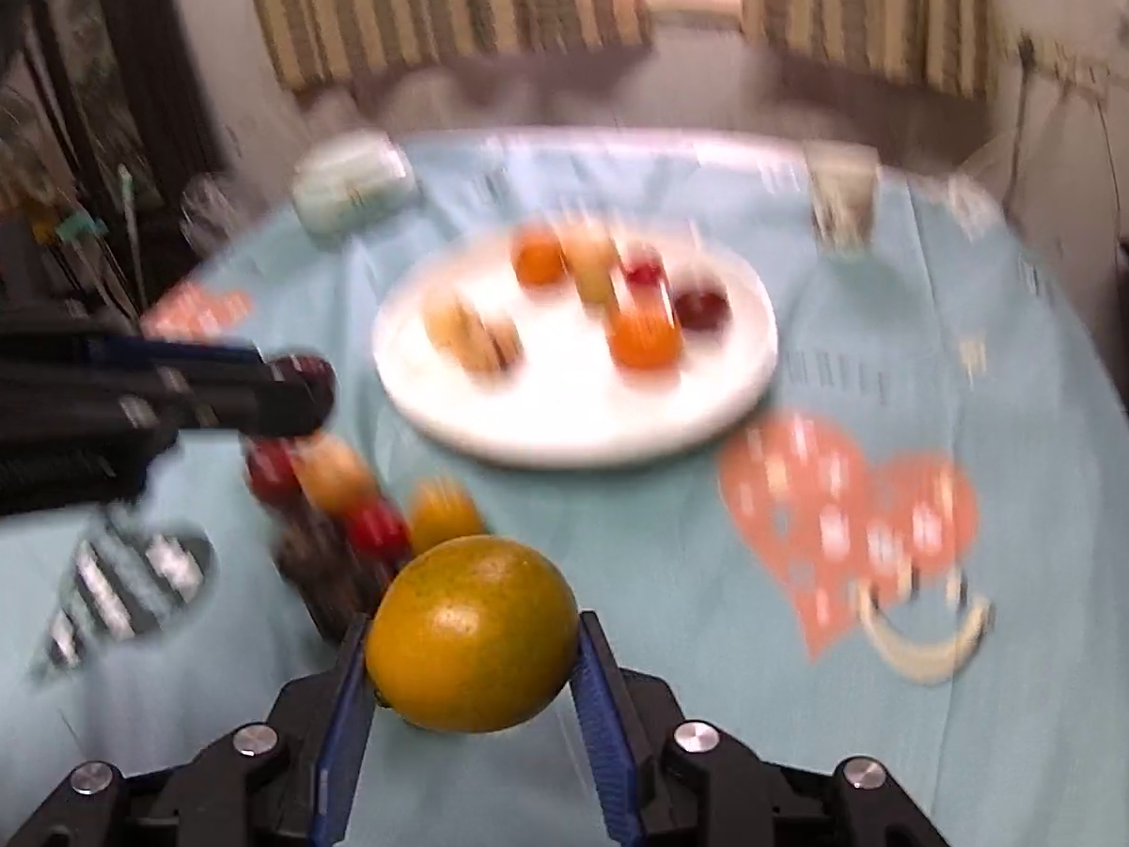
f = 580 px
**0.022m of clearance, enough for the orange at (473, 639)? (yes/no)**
No

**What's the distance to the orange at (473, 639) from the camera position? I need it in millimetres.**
93mm

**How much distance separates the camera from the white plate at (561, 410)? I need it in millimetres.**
329mm

